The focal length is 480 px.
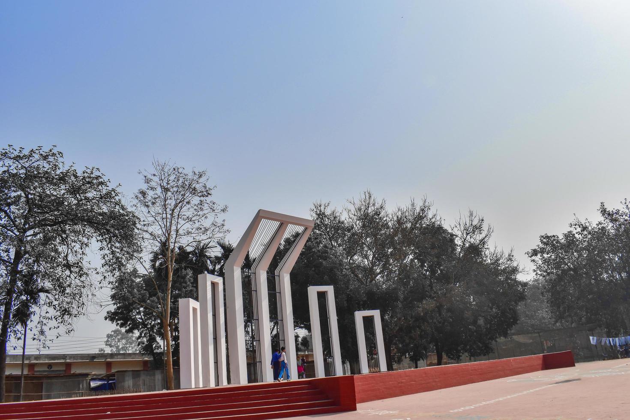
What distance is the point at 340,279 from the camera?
98.2ft

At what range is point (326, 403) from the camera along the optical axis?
472 inches

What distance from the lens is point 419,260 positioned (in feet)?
118

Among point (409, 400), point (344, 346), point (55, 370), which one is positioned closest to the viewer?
point (409, 400)

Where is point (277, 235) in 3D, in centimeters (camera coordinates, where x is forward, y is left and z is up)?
(1848, 146, -99)

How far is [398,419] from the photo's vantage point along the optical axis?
30.4 ft

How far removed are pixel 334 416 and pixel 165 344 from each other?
55.3ft

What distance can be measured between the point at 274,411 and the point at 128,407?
354 cm

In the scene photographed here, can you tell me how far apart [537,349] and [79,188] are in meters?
33.3

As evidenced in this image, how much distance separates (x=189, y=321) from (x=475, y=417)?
34.6 ft

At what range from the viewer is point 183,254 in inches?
1150

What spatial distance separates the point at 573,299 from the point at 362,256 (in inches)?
743

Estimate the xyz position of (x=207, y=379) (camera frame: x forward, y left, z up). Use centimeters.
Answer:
(1617, 367, -577)

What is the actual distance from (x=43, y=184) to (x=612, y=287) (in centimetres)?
3825

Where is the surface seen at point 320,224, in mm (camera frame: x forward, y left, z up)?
(34031, -414, -1029)

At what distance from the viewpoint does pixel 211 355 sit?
1608cm

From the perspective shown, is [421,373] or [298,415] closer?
[298,415]

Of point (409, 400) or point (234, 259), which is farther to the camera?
point (234, 259)

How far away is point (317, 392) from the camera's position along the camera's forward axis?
12.4m

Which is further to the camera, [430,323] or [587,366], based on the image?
[430,323]

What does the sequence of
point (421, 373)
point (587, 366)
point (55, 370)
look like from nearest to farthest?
point (421, 373) → point (587, 366) → point (55, 370)

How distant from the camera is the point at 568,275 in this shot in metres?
38.1

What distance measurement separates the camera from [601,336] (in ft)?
120
